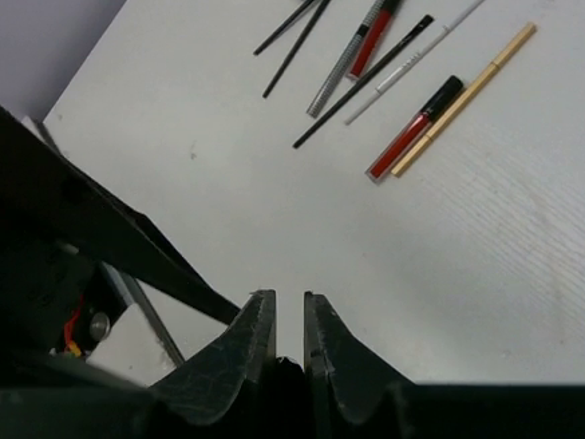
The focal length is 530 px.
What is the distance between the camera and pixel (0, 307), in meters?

The depth is 0.173 m.

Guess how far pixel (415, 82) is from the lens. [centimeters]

I'd estimate 44.1 cm.

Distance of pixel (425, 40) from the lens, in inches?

I'd estimate 17.6 in.

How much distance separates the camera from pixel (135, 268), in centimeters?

16.4 cm.

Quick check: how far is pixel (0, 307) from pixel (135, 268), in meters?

approx 0.051 m

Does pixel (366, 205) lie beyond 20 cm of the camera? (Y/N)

Y

